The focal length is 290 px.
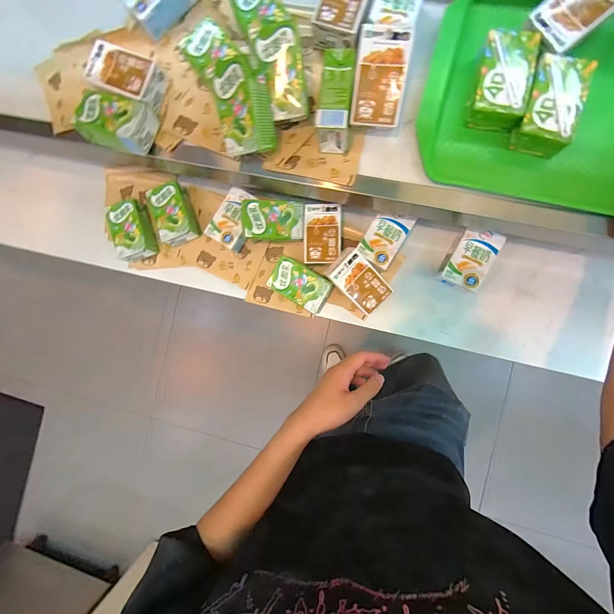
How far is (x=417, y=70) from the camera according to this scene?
43.6 cm

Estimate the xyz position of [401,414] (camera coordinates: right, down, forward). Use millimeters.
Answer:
(195, 224, 608)

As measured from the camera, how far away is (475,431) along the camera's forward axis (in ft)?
4.500

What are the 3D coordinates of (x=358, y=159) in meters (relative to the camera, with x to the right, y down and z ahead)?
(0.078, -0.225, 0.447)

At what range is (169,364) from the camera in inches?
60.33

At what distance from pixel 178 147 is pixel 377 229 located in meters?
0.357

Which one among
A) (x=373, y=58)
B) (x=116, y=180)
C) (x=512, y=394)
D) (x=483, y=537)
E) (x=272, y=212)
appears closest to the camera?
(x=483, y=537)

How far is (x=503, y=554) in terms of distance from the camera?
26.3cm

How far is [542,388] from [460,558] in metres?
1.254

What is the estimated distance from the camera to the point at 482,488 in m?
1.307

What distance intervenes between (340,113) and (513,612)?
1.671 ft

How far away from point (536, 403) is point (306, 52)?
4.750ft

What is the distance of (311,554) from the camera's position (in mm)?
283

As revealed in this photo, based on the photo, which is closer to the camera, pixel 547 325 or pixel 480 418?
pixel 547 325

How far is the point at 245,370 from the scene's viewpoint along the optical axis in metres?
1.543

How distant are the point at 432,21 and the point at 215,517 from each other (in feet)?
2.350

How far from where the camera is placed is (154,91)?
476 mm

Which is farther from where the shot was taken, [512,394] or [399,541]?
[512,394]

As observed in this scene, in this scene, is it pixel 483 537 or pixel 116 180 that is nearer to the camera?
pixel 483 537

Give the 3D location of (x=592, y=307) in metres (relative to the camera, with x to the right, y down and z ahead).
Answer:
(0.503, 0.000, 0.517)

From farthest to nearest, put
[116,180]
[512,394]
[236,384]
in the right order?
[236,384] → [512,394] → [116,180]

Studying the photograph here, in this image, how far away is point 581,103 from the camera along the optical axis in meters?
0.371

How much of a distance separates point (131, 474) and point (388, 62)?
2.060m
